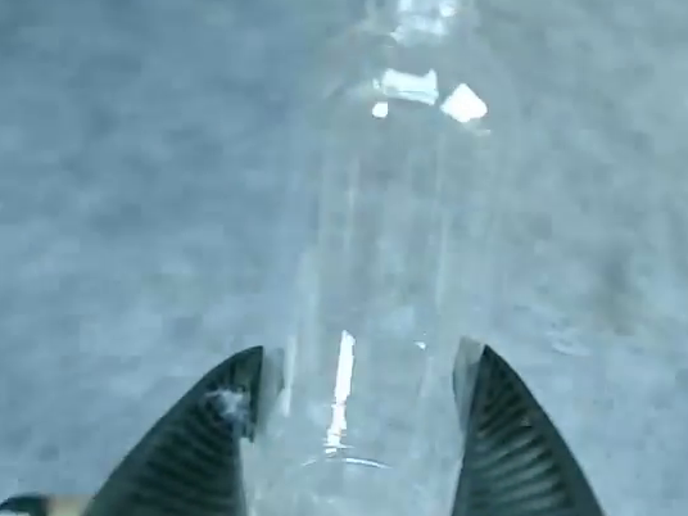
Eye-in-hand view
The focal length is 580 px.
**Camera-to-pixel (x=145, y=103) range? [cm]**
18.1 cm

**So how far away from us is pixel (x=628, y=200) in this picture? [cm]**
19.9 cm

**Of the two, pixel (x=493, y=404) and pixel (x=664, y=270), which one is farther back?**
Pixel (x=664, y=270)

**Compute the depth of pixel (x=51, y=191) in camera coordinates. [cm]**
18.4 cm

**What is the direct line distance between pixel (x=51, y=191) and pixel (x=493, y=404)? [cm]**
14.9 cm

